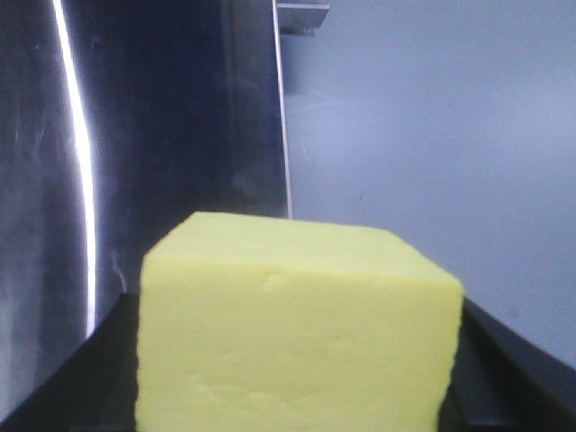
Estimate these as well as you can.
which is deeper the yellow foam block at x=297, y=334 or the spot at pixel x=197, y=128
Tell me briefly.
Answer:
The spot at pixel x=197, y=128 is the more distant one.
which is deeper the spot at pixel x=71, y=253 or the spot at pixel x=92, y=30
Tell me briefly.
Answer:
The spot at pixel x=92, y=30 is the more distant one.
which is deeper the spot at pixel x=21, y=93 or the spot at pixel x=29, y=330
Tell me briefly.
Answer:
The spot at pixel x=21, y=93 is the more distant one.
Depth reading at the spot at pixel x=468, y=358, in inches? Tell me briefly.
Answer:
The depth is 3.7 inches.
the depth at the spot at pixel x=388, y=296, in inches? Tell me briefly.
Answer:
Around 3.1 inches.
Tell me the distance between the yellow foam block at x=297, y=334 and the spot at pixel x=197, y=128. I need it in inches. Tell me briefly.
Answer:
Somewhere around 8.2 inches.
Kindly provide the distance between the spot at pixel x=71, y=253 and the spot at pixel x=29, y=330. I need it in inches. Tell me briefly.
Answer:
I'd say 1.7 inches.
